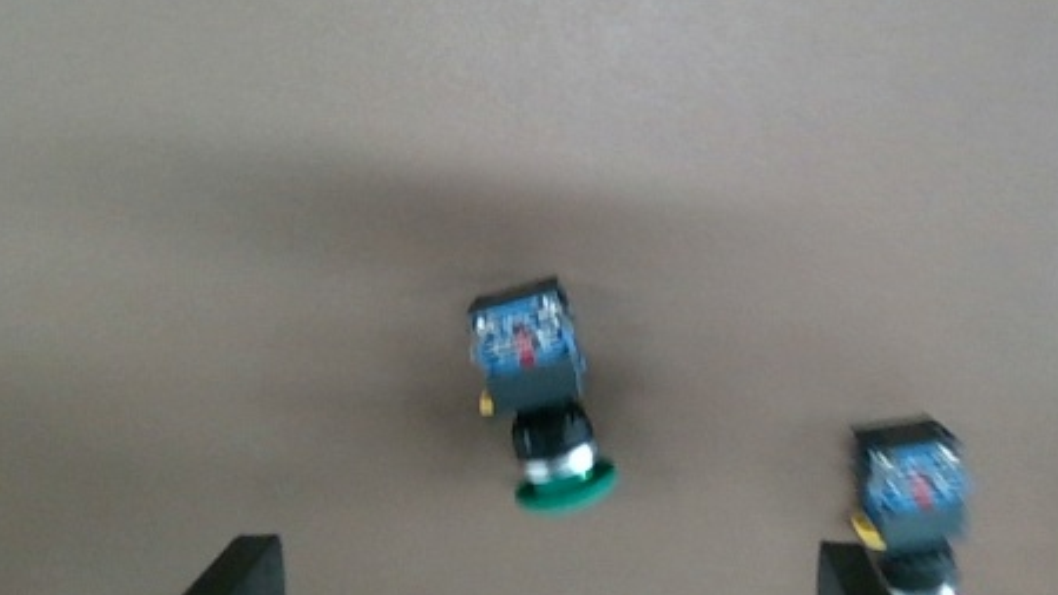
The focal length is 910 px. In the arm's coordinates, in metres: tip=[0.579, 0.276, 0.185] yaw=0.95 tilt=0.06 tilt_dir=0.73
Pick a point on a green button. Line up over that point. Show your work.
Green button: at (537, 396)
Going straight down, the gripper lands at: (560, 347)
Offset right in the image ≈ -0.009 m
Offset up in the image ≈ -0.017 m
Image right, in the arm's axes = (cos(yaw), sin(yaw)) = (cos(0.95), sin(0.95)) = (0.582, 0.813)
Image up, in the arm's axes = (-sin(yaw), cos(yaw)) = (-0.813, 0.582)
Move = offset right * image right + offset up * image up = -0.009 * (0.582, 0.813) + (-0.017) * (-0.813, 0.582) = (0.009, -0.017) m
Goal = tip + move = (0.579, 0.276) + (0.009, -0.017) = (0.588, 0.259) m
Length of the move = sqrt(0.009^2 + (-0.017)^2) = 0.019 m
Lined up to begin with (within 0.02 m)? 0.019 < 0.02, so yes
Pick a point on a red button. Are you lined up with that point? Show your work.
Red button: at (913, 525)
Going straight down, the gripper lands at: (560, 347)
Offset right in the image ≈ 0.130 m
Offset up in the image ≈ -0.072 m
Image right, in the arm's axes = (cos(yaw), sin(yaw)) = (cos(0.95), sin(0.95)) = (0.582, 0.813)
Image up, in the arm's axes = (-sin(yaw), cos(yaw)) = (-0.813, 0.582)
Move = offset right * image right + offset up * image up = 0.130 * (0.582, 0.813) + (-0.072) * (-0.813, 0.582) = (0.134, 0.064) m
Goal = tip + move = (0.579, 0.276) + (0.134, 0.064) = (0.713, 0.340) m
Length of the move = sqrt(0.134^2 + 0.064^2) = 0.148 m
Lined up (within 0.02 m)? 0.148 >= 0.02, so no
